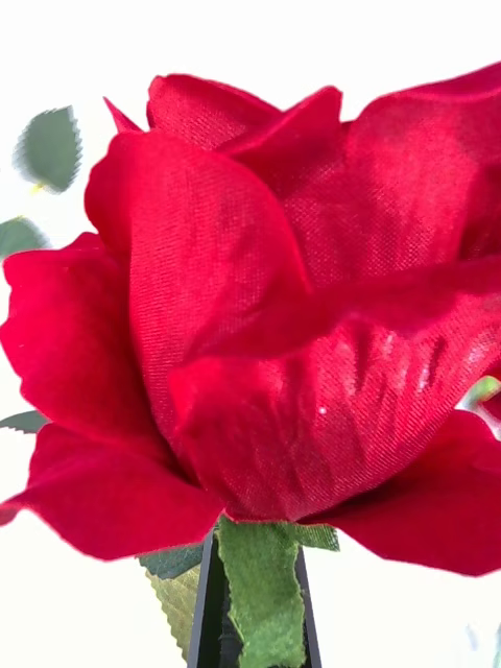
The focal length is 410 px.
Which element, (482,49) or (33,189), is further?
(482,49)

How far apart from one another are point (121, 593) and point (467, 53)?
38.9 cm

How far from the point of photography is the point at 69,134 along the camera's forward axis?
194mm

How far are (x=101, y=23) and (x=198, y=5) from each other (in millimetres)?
50

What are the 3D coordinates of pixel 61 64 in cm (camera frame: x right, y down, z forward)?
(-9.0, -13.3, 19.9)

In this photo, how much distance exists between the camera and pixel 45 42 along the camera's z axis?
0.196 m

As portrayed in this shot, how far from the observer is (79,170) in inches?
7.71

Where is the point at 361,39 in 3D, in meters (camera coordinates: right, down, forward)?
(0.066, -0.167, 0.229)

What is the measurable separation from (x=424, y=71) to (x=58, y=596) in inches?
14.92

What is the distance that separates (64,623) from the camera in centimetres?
24.4

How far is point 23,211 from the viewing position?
200 mm

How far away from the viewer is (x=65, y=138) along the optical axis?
0.635 feet

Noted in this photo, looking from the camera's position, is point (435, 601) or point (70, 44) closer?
point (70, 44)

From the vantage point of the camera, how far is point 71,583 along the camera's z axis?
0.241 meters

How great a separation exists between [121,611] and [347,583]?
0.482 feet

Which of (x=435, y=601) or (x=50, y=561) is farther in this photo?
(x=435, y=601)

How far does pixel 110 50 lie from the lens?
0.664ft
